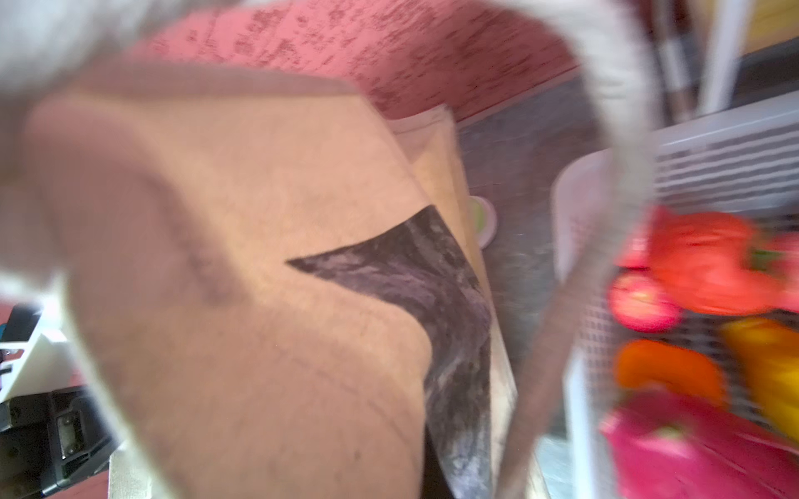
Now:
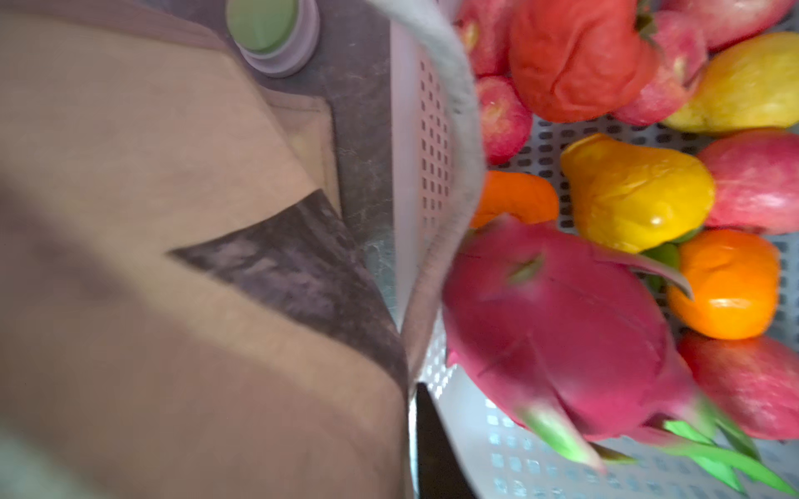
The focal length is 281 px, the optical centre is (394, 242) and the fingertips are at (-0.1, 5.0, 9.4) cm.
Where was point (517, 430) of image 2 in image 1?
out of view
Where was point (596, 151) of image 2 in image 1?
[764, 335]
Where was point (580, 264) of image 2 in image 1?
[727, 438]
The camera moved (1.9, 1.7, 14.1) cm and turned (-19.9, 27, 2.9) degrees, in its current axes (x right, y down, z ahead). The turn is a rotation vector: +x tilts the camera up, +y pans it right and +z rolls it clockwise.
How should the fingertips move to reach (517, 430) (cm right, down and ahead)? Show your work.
In image 1: out of view, so can't triangulate
Depth ~ 19.0 cm
Right of the camera ~ 8.3 cm
Down from the camera ~ 12.0 cm
Offset = (right, down, depth) - fingertips = (8.3, 12.0, 19.0) - (-0.1, 5.0, 9.4) = (8.4, 7.0, 9.6) cm
Is that point where the fingertips would close? no
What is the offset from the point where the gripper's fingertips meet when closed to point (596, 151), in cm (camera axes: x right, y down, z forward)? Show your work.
In image 1: (764, 335)
Lens distortion: small
Without the rotation = (764, 335) rotated by (19.9, -27, -2.9) degrees = (525, 210)
Parallax in x = 525 - 596 = -71 px
Pixels from centre = 525 - 394 = 131 px
Depth = (focal length * move right - pixels from centre * move ahead) / parallax = (281 * 1.9 - 131 * 14.1) / (-71) = (533.9 - 1847.1) / (-71) = -1313.2 / (-71) = 18.5 cm
Right of the camera ~ 13.3 cm
Down from the camera ~ -5.7 cm
Offset = (right, down, depth) - fingertips = (13.3, -5.7, 18.5) - (-0.1, 5.0, 9.4) = (13.4, -10.7, 9.1) cm
Is that point where the fingertips would close? no
